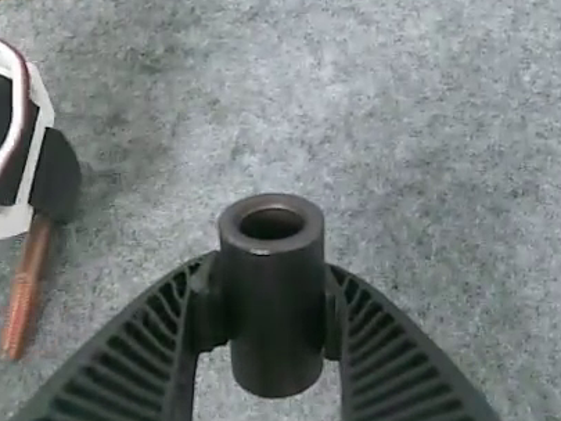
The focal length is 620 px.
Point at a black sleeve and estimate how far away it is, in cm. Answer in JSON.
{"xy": [272, 330], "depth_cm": 11.2}
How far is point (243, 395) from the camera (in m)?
0.217
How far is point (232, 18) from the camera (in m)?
0.283
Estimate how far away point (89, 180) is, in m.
0.257
